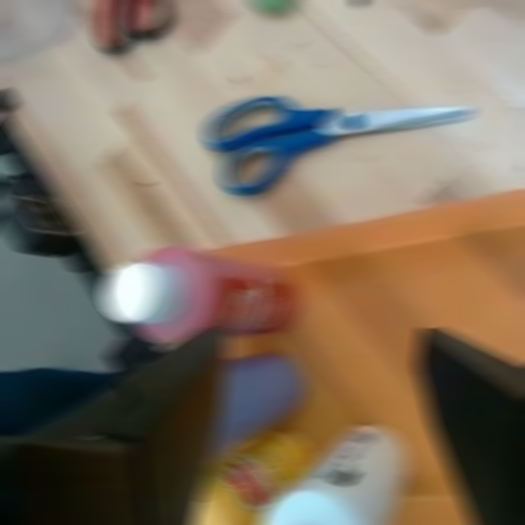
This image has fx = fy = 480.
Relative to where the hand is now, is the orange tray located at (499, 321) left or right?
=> right
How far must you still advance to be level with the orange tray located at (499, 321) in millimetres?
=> 179
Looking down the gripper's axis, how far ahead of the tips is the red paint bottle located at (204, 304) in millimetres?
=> 113
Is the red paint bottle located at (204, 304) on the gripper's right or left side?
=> left
